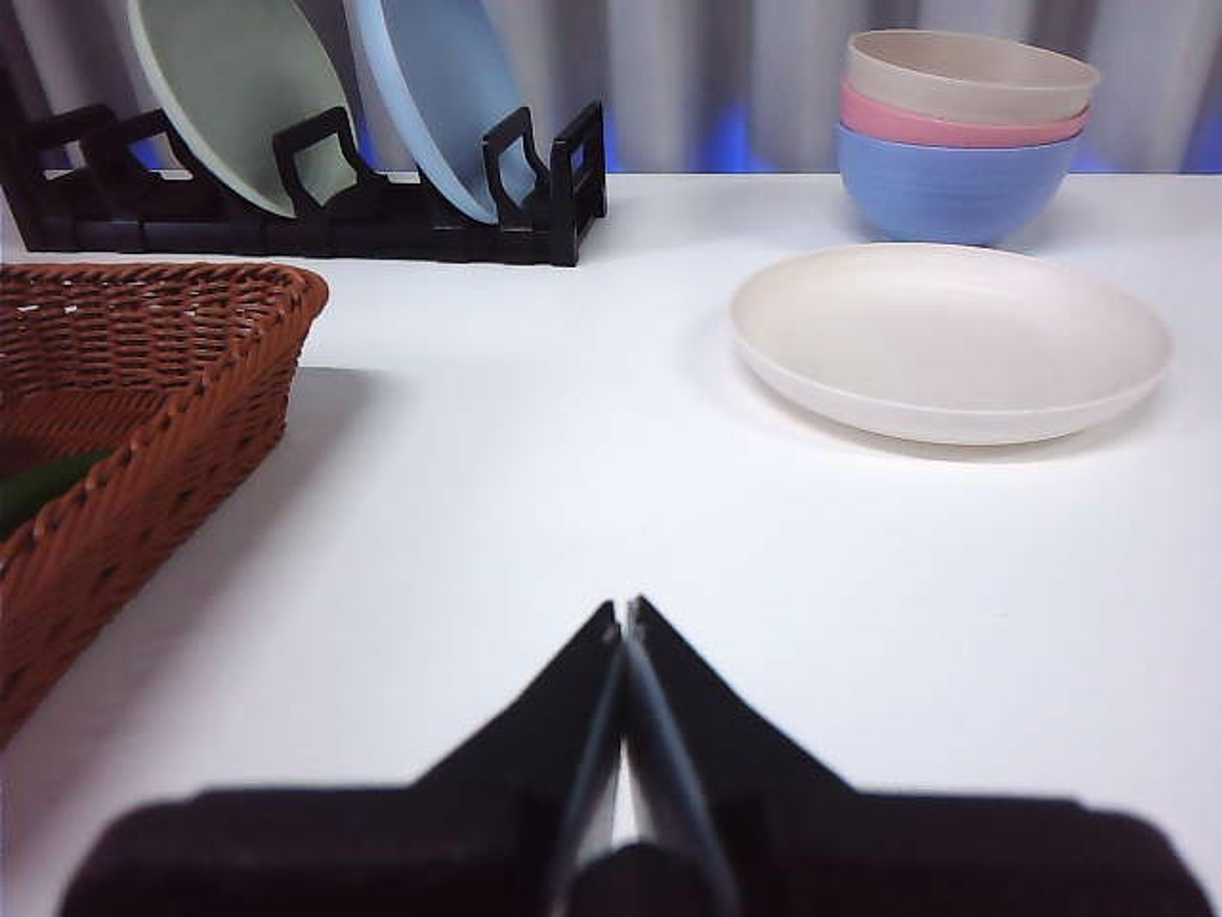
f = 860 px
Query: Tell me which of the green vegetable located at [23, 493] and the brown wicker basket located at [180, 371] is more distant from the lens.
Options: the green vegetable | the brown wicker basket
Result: the brown wicker basket
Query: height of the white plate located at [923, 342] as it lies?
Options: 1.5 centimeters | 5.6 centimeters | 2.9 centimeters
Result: 2.9 centimeters
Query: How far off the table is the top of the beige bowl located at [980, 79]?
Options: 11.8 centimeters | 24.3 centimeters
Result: 11.8 centimeters
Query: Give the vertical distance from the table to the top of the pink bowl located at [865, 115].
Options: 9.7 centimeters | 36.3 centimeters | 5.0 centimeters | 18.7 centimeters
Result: 9.7 centimeters
